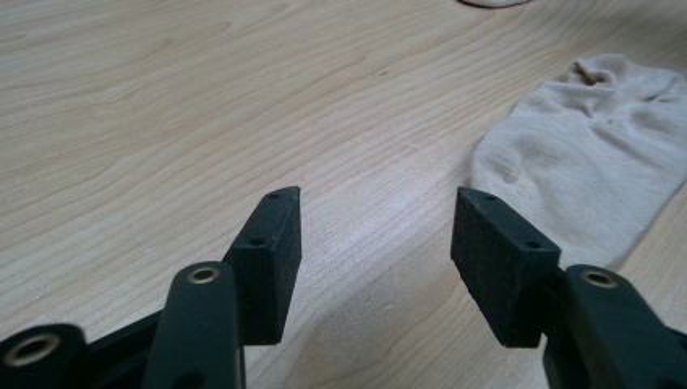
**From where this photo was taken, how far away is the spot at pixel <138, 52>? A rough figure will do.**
22cm

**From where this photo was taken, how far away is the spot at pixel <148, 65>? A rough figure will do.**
22cm

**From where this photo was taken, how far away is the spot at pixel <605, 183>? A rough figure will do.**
16cm

